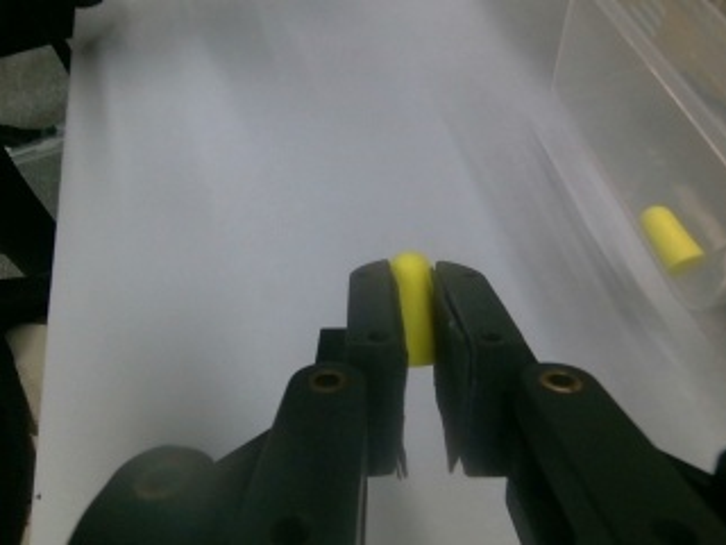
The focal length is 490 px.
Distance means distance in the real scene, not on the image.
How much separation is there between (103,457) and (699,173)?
0.220 m

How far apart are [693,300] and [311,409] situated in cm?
17.9

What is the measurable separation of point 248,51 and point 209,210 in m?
0.113

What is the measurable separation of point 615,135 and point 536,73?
3.33 inches

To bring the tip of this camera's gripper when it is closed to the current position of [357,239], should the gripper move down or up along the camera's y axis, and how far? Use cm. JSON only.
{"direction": "up", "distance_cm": 2.1}

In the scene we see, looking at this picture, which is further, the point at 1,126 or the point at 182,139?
the point at 1,126

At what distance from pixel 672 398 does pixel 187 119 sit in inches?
10.10

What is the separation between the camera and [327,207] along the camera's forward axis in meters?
0.227

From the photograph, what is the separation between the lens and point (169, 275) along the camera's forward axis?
0.718 feet

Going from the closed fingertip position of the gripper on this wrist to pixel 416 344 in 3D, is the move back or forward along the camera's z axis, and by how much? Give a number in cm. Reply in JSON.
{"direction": "back", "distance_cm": 2.6}

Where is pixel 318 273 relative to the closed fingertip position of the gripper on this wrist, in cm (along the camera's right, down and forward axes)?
(-2.9, -0.6, 9.9)

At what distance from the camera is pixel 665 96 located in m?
0.139

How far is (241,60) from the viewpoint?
283 mm

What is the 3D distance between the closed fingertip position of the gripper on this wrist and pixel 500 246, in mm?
107

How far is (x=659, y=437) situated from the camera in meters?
0.165

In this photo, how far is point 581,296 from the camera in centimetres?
19.2

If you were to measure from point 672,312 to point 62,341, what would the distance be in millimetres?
245

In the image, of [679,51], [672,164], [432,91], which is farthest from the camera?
[432,91]

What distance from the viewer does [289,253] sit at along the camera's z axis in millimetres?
218

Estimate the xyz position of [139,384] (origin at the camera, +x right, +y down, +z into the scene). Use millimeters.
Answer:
(-89, 45, 196)

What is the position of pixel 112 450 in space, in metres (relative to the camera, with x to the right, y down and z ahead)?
(-0.094, 0.067, 0.185)

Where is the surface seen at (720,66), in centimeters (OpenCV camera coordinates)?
(8.0, -4.6, 10.9)

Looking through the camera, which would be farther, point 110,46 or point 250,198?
point 110,46

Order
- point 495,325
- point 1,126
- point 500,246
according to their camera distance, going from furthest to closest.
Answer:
point 1,126 → point 500,246 → point 495,325

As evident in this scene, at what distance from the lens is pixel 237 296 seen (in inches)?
8.28

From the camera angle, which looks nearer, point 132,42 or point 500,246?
point 500,246

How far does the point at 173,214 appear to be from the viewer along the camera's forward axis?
0.235 m
